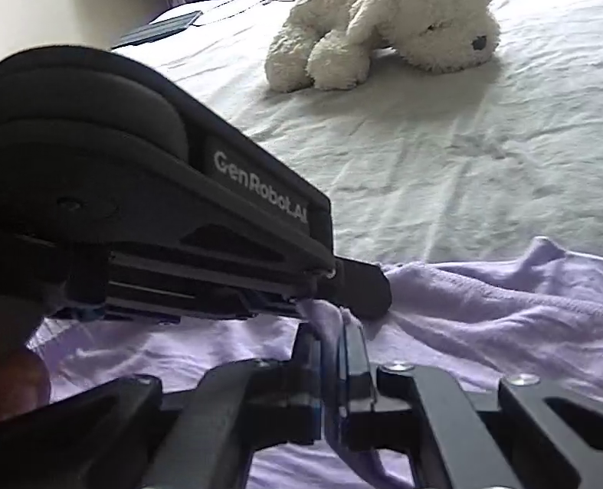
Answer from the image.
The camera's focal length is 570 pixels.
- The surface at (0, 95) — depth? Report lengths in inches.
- The camera is 3.3 inches from the surface at (0, 95).
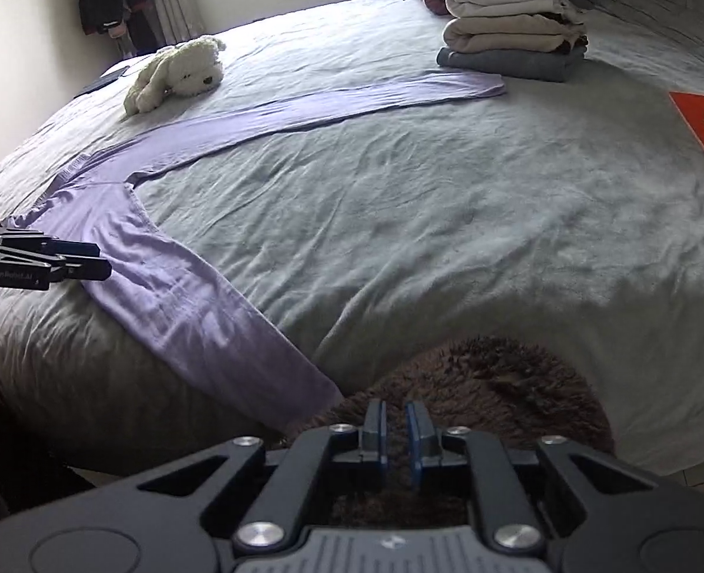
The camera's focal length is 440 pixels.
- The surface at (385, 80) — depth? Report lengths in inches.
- The camera is 24.0 inches from the surface at (385, 80).
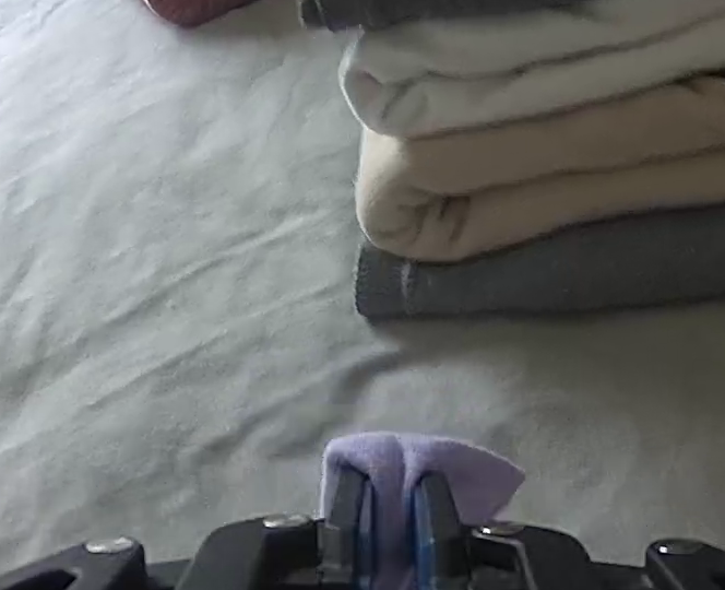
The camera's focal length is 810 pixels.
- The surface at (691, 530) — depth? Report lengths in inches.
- The camera is 9.6 inches from the surface at (691, 530).
